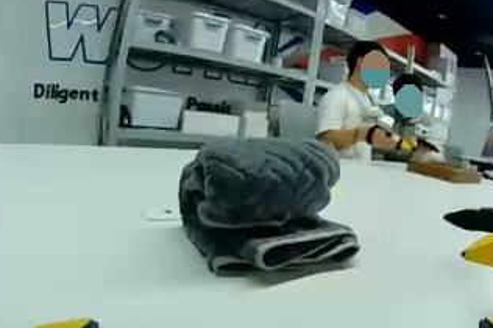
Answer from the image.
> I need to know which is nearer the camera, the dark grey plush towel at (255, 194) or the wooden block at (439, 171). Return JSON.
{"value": "dark grey plush towel"}
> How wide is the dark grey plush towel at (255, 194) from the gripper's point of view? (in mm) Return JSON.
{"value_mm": 140}
